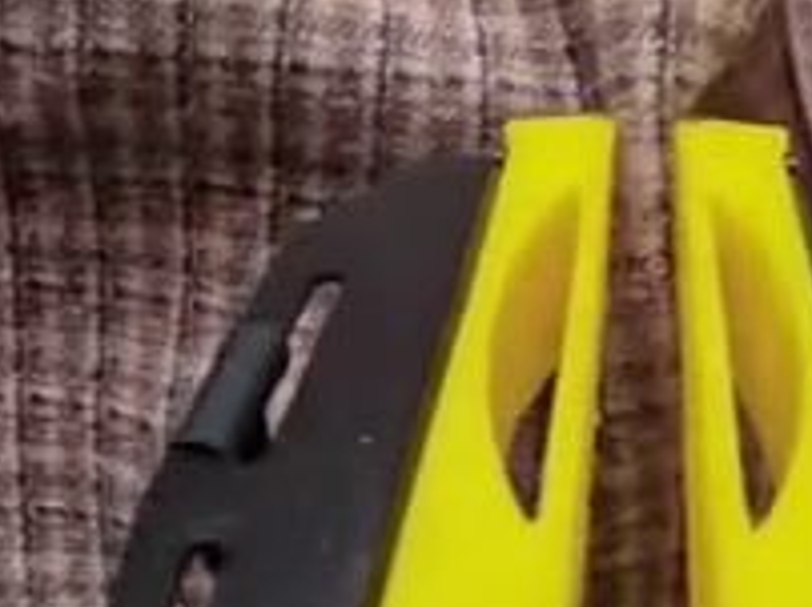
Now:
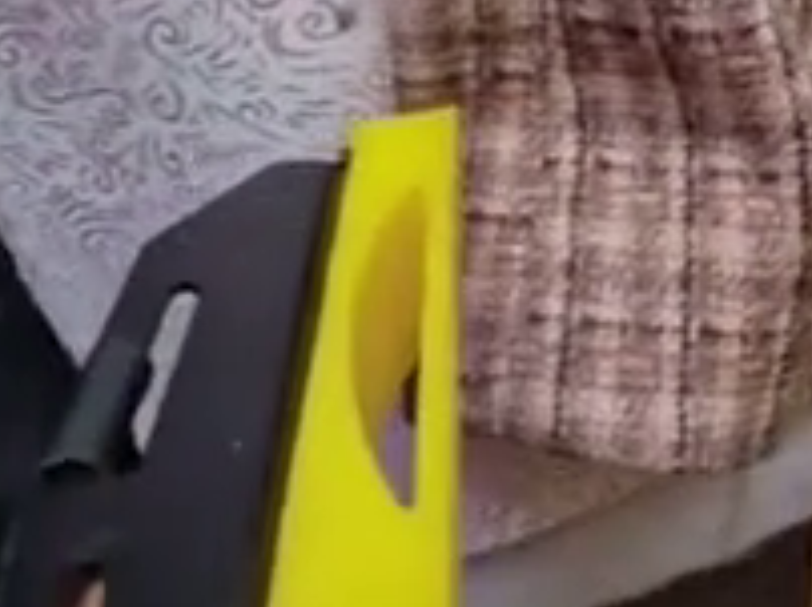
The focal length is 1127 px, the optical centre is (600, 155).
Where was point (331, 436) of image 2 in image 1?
moved
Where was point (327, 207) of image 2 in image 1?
moved
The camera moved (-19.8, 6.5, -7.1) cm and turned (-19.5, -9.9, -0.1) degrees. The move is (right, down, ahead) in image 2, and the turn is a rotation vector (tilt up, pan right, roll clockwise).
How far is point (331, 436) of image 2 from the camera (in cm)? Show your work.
In image 1: it moved, so can't triangulate
Estimated depth ≈ 8.5 cm
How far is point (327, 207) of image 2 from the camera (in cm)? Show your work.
In image 1: it moved, so can't triangulate
Estimated depth ≈ 10.6 cm
